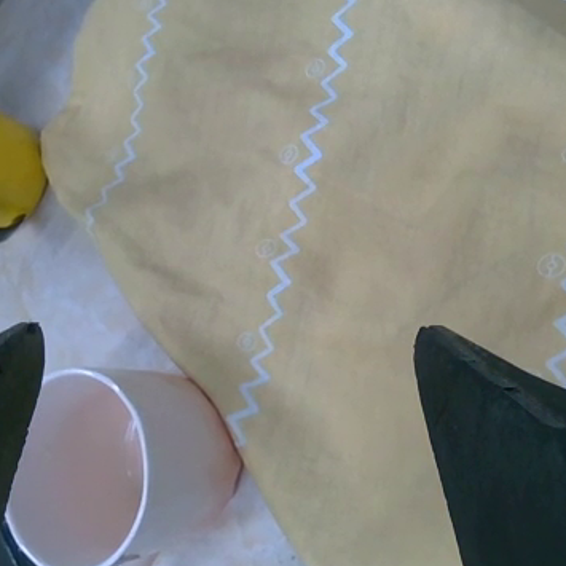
how far is the hand from the yellow cloth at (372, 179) at the finger tips
Use mm. Digits only. Answer: 181
